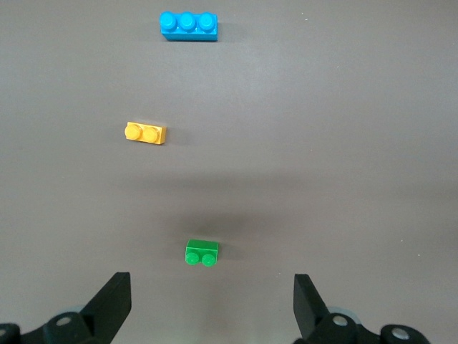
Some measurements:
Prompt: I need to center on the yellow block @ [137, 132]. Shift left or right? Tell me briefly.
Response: With the gripper as reference, the yellow block @ [137, 132] sits to the left.

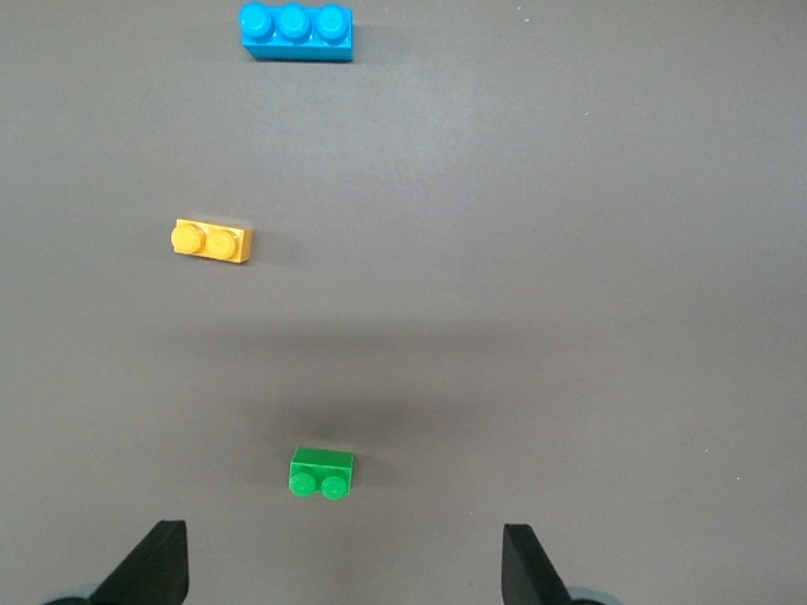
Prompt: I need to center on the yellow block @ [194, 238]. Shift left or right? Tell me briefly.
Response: With the gripper as reference, the yellow block @ [194, 238] sits to the left.

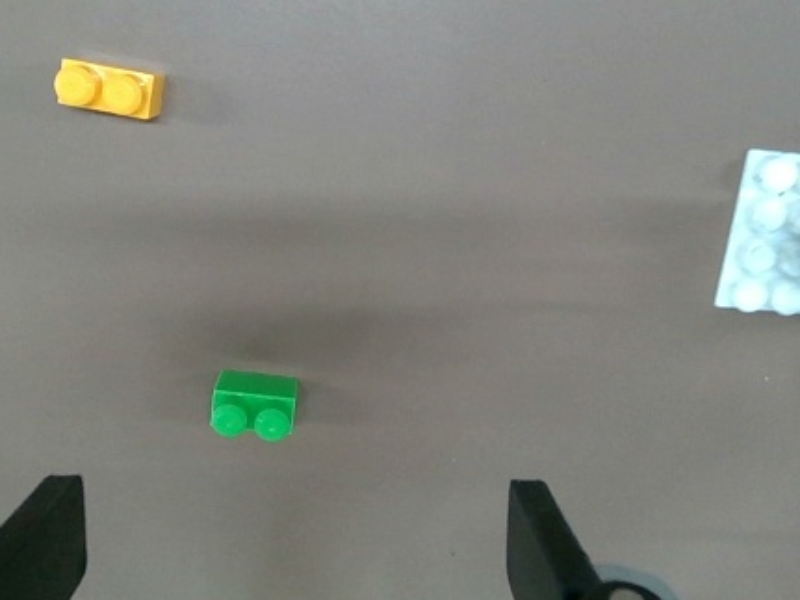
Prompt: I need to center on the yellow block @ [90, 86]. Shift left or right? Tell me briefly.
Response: With the gripper as reference, the yellow block @ [90, 86] sits to the left.

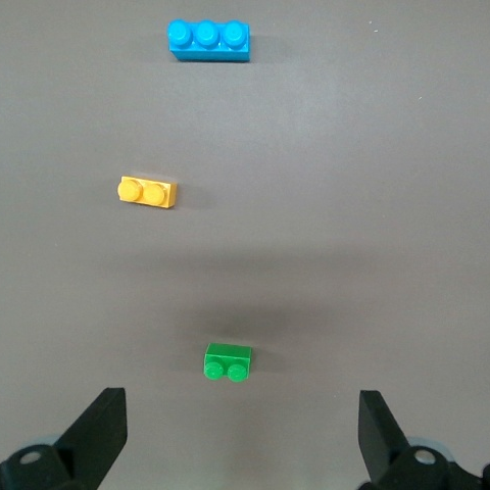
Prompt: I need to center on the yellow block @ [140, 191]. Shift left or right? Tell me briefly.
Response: With the gripper as reference, the yellow block @ [140, 191] sits to the left.

